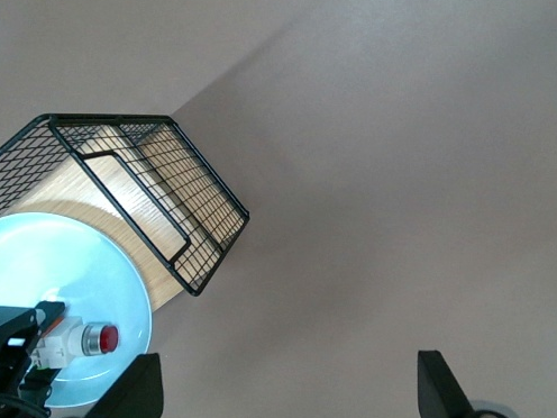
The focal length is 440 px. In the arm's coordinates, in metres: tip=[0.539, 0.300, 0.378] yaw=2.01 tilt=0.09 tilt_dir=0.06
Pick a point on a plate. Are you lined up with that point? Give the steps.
Plate: at (21, 260)
Going straight down, the gripper lands at: (316, 188)
Offset right in the image ≈ -0.259 m
Offset up in the image ≈ -0.034 m
Image right, in the arm's axes = (cos(yaw), sin(yaw)) = (cos(2.01), sin(2.01)) = (-0.425, 0.905)
Image up, in the arm's axes = (-sin(yaw), cos(yaw)) = (-0.905, -0.425)
Move = offset right · image right + offset up · image up = -0.259 · (-0.425, 0.905) + (-0.034) · (-0.905, -0.425) = (0.141, -0.220) m
New position = tip + move = (0.539, 0.300) + (0.141, -0.220) = (0.680, 0.080) m
Length of the move = √(0.141² + (-0.220)²) = 0.261 m
Lined up (within 0.02 m)? 0.261 ≥ 0.02, so no
